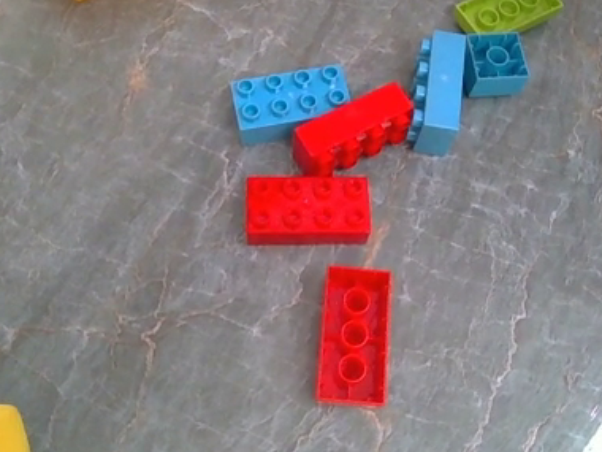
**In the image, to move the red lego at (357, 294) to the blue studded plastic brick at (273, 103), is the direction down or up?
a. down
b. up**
b

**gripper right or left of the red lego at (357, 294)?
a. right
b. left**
b

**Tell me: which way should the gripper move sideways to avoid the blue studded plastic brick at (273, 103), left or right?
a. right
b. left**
a

